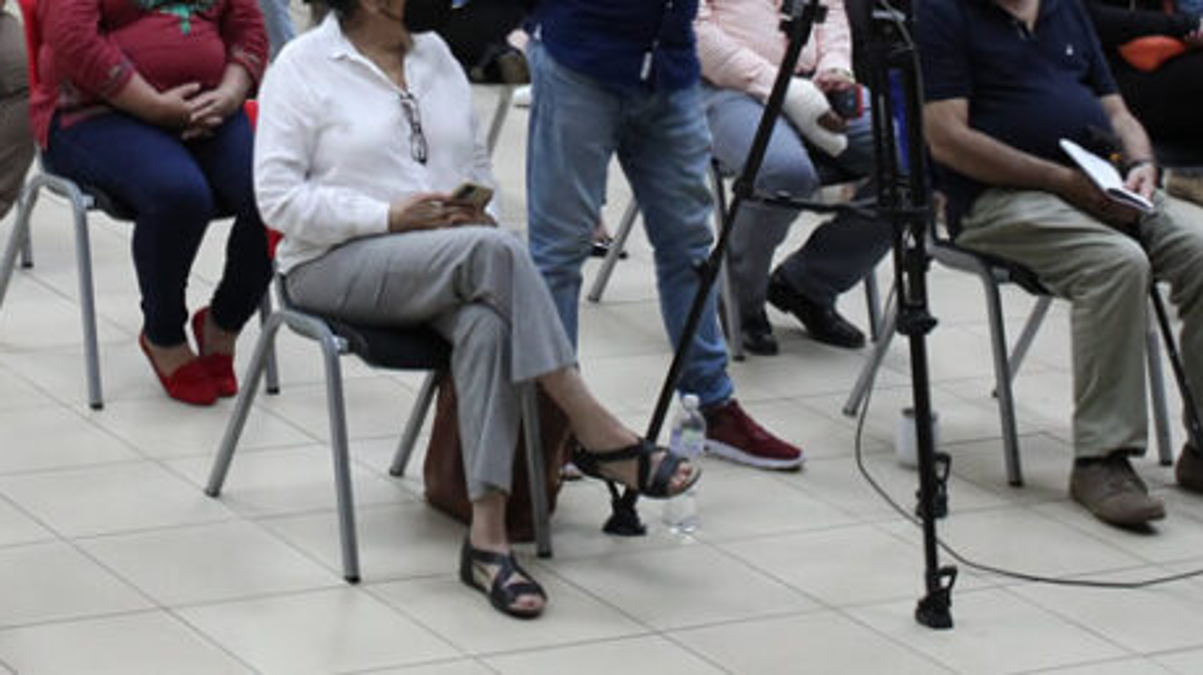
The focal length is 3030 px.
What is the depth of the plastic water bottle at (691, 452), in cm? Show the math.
Endpoints: (688, 395), (680, 539)
Actual span ≈ 29.3 cm
Apparent span = √((688 - 680)² + (539 - 395)²) = 144 px
Distance = focal length · actual span / apparent span = 3030 · 29.3 / 144 = 616.5 cm
